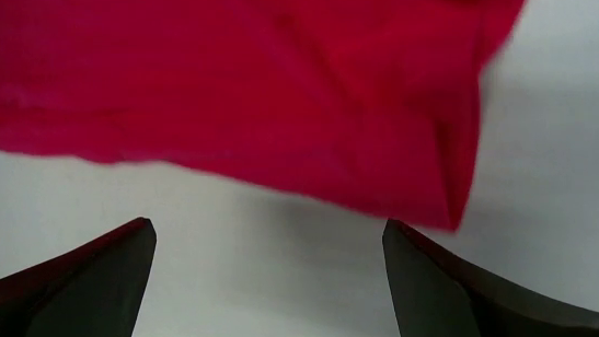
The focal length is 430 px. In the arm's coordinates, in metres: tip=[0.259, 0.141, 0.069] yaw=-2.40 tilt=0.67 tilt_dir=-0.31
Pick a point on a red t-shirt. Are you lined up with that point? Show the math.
Red t-shirt: pixel (264, 45)
Where the gripper would land, going straight down: (319, 182)
Gap right in the picture ≈ -0.025 m
Gap up in the picture ≈ 0.061 m
Picture right, in the arm's axes = (cos(yaw), sin(yaw)) = (cos(-2.40), sin(-2.40)) = (-0.737, -0.675)
Picture up, in the arm's axes = (-sin(yaw), cos(yaw)) = (0.675, -0.737)
Move = gap right × picture right + gap up × picture up = -0.025 × (-0.737, -0.675) + 0.061 × (0.675, -0.737) = (0.060, -0.028) m
Goal = tip + move = (0.259, 0.141) + (0.060, -0.028) = (0.319, 0.113) m
Length of the move = √(0.060² + (-0.028)²) = 0.066 m
Lined up (within 0.02 m)? 0.066 ≥ 0.02, so no
